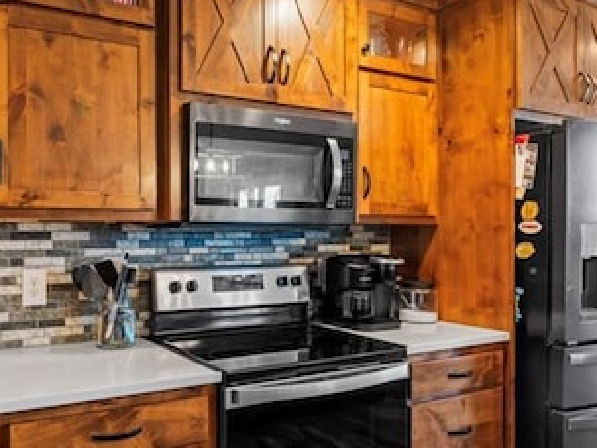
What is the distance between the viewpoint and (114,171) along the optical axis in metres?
1.77

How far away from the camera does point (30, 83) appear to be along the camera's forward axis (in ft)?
5.25

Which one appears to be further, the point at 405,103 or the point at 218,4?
the point at 405,103

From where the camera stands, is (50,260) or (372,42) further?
(372,42)

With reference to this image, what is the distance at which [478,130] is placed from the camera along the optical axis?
262 cm

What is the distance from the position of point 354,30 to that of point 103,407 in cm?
185

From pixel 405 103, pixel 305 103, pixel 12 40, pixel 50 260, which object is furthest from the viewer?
pixel 405 103

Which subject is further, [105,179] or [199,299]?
[199,299]

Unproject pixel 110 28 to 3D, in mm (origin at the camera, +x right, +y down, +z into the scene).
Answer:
(-647, -661, 1784)

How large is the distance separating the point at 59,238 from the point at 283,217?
86 cm

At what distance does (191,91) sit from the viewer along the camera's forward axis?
6.29ft

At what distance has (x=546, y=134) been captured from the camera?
2451 millimetres

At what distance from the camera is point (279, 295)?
2.39 meters

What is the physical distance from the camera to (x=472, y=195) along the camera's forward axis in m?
2.62

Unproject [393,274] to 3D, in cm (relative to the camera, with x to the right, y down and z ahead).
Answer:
(41, 24, 261)

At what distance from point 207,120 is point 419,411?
1.37m

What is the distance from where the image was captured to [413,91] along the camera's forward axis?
2688mm

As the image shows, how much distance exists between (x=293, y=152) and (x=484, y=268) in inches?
40.9

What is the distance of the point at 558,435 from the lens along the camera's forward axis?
2341mm

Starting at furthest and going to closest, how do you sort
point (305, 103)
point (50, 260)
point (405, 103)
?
point (405, 103)
point (305, 103)
point (50, 260)

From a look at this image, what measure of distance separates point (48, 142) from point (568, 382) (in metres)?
2.20

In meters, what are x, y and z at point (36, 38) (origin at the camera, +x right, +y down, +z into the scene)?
(-0.84, -0.59, 1.62)

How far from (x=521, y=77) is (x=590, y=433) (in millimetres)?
1496
